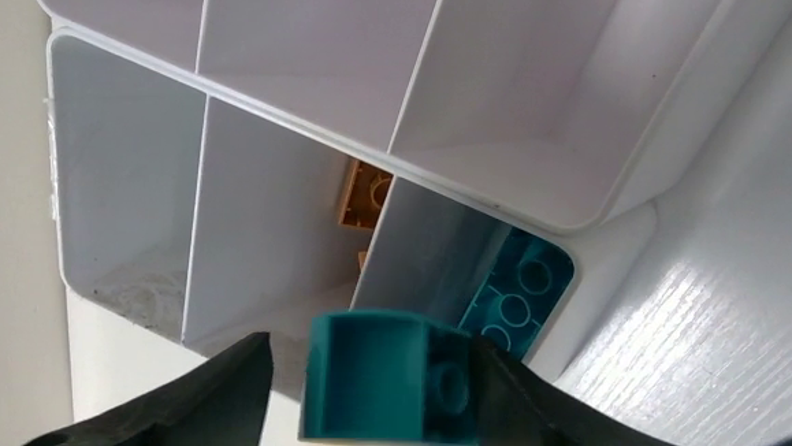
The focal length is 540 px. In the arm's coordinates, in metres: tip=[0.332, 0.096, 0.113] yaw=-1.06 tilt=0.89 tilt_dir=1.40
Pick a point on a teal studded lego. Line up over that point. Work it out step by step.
Teal studded lego: at (387, 372)
Going straight down, the gripper lands at: (368, 349)
Error right in the image ≈ 0.016 m
Error up in the image ≈ 0.002 m
Image right, in the arm's axes = (cos(yaw), sin(yaw)) = (cos(-1.06), sin(-1.06)) = (0.489, -0.872)
Image up, in the arm's axes = (-sin(yaw), cos(yaw)) = (0.872, 0.489)
Move = error right × image right + error up × image up = 0.016 × (0.489, -0.872) + 0.002 × (0.872, 0.489) = (0.010, -0.013) m
Target = tip + move = (0.332, 0.096) + (0.010, -0.013) = (0.342, 0.083) m
Distance to move = √(0.010² + (-0.013)²) = 0.016 m
Lined up already (within 0.02 m)? 0.016 < 0.02, so yes
